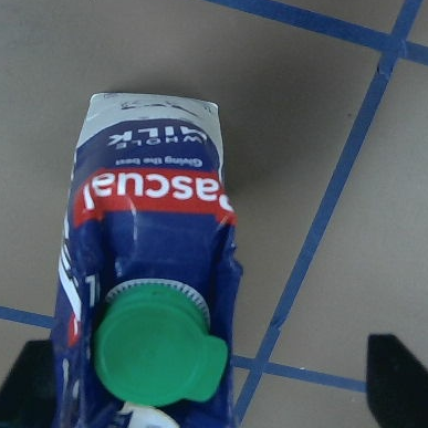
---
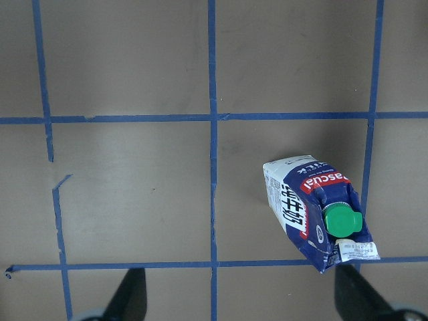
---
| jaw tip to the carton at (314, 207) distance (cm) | 16.6 |
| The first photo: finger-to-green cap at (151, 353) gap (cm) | 3.2 |
